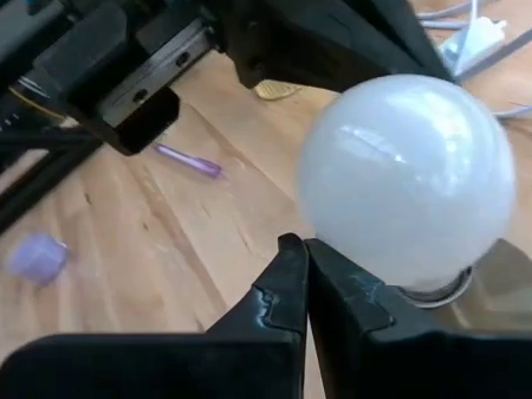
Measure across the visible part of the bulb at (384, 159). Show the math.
Physical span ≈ 5.8 cm
Edges: (321, 117), (499, 236)
Apparent span = sqrt((499 - 321)^2 + (236 - 117)^2) = 214 px
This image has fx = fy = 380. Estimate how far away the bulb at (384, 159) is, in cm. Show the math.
Depth = focal length * physical span / apparent span = 380 * 5.8 / 214 = 10.3 cm
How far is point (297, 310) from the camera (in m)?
0.07
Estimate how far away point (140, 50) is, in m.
0.12
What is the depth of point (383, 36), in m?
0.12
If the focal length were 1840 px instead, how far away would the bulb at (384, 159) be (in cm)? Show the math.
Depth = focal length * physical span / apparent span = 1840 * 5.8 / 214 = 49.9 cm
